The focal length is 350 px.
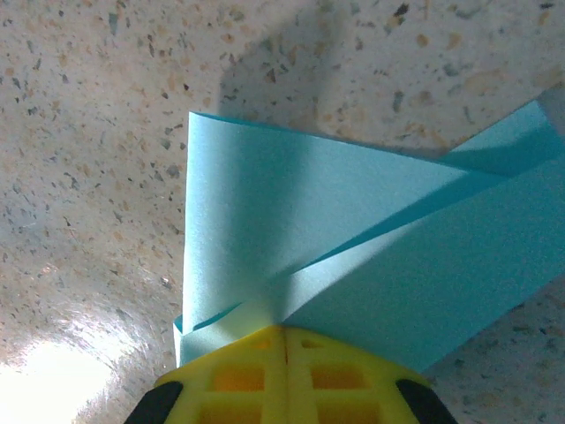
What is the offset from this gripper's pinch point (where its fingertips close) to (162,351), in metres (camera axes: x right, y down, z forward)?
(-0.041, 0.010, 0.021)

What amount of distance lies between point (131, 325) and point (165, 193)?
0.053 meters

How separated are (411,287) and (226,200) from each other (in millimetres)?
44

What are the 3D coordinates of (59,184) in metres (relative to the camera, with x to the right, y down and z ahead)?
(-0.068, -0.009, 0.103)

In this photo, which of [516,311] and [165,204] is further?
[165,204]

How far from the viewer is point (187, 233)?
90 mm

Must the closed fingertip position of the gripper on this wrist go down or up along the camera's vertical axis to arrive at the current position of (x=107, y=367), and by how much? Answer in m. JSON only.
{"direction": "down", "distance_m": 0.023}

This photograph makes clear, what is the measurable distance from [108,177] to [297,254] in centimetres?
5.8

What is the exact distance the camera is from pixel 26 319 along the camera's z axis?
139 millimetres

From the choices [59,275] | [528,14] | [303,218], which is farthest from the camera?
[59,275]

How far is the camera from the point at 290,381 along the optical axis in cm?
6.4

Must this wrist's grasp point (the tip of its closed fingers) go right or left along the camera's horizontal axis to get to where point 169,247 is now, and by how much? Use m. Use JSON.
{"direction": "left", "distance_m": 0.033}

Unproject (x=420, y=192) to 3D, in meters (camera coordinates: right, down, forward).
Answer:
(0.025, -0.004, 0.064)

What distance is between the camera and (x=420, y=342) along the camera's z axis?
2.88 inches

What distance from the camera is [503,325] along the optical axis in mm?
70

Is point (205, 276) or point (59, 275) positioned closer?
point (205, 276)

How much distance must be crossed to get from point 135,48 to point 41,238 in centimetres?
7.6

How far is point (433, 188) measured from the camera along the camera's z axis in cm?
6.3

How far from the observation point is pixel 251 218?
79 millimetres

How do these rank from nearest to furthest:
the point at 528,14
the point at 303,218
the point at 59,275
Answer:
the point at 528,14 < the point at 303,218 < the point at 59,275

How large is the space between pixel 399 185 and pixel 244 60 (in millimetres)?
40

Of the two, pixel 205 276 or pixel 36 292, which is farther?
pixel 36 292

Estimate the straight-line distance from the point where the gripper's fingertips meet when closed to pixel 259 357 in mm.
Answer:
21

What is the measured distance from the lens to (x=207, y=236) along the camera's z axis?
86mm

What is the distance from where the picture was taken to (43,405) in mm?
161

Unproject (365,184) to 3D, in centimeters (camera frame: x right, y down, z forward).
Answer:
(1.6, -0.6, 6.8)

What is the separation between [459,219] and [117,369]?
127 millimetres
